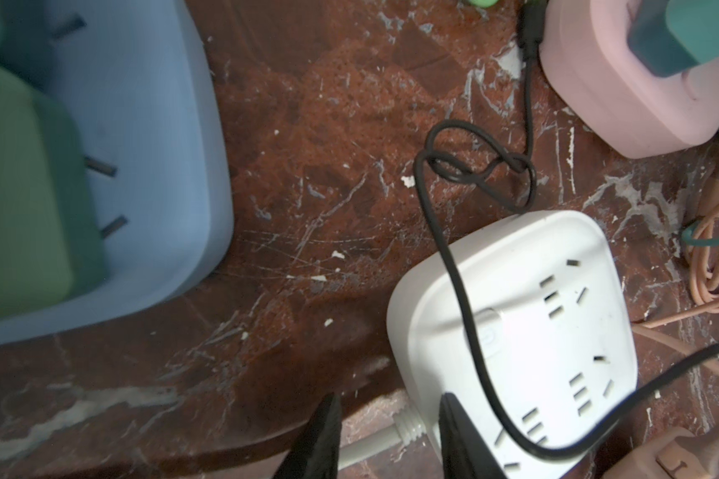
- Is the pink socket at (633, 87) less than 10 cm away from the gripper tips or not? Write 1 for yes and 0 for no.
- 0
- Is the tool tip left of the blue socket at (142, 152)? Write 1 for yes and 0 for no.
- 0
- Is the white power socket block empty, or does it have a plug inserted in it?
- It is empty, with no plug inserted in its visible outlets.
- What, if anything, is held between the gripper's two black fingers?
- Nothing visible
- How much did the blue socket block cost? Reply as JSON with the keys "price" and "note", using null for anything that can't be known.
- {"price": null, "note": "The photo does not show what the blue socket block cost."}
